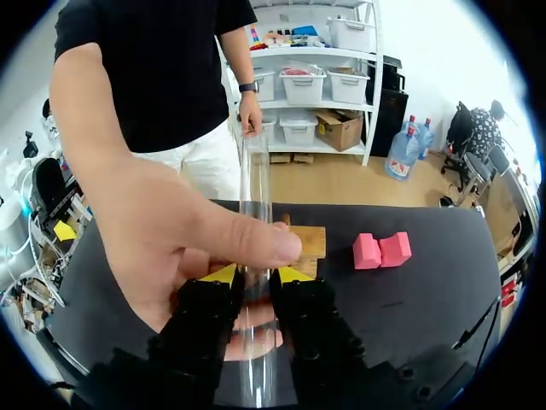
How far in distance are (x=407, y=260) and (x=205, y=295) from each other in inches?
11.97

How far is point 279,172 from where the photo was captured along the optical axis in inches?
60.81

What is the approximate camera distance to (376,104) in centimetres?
102.1

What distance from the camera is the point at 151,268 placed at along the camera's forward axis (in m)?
0.072

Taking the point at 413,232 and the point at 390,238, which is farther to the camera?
the point at 413,232

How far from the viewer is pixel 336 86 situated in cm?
100.1

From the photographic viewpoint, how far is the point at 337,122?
1.184m

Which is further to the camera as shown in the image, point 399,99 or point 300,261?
point 399,99

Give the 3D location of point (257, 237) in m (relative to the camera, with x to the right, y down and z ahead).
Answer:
(-0.002, 0.016, 0.072)

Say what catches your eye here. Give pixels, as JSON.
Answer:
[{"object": "test tube", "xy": [254, 170]}]

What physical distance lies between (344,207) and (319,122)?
1.322 meters

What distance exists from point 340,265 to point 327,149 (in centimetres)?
137.5

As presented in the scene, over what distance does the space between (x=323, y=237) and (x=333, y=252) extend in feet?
0.303

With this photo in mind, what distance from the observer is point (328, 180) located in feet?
4.610

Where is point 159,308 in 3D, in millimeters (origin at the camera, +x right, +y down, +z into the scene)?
(-59, 63, 77)

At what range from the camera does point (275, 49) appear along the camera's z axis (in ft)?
2.926

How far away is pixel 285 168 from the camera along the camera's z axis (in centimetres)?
157.0

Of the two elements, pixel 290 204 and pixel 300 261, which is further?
pixel 290 204
